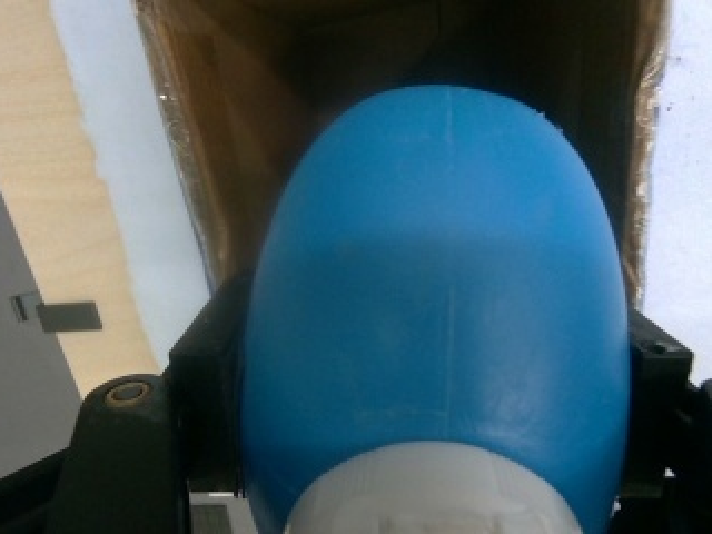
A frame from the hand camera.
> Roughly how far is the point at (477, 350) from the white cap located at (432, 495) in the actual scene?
~0.8 in
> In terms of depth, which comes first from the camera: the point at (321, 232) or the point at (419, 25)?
The point at (321, 232) is closest.
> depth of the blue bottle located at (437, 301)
It's about 2.6 in away.
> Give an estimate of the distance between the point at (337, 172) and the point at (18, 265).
~48.7 in
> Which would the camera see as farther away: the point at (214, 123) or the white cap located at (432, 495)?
Probably the point at (214, 123).
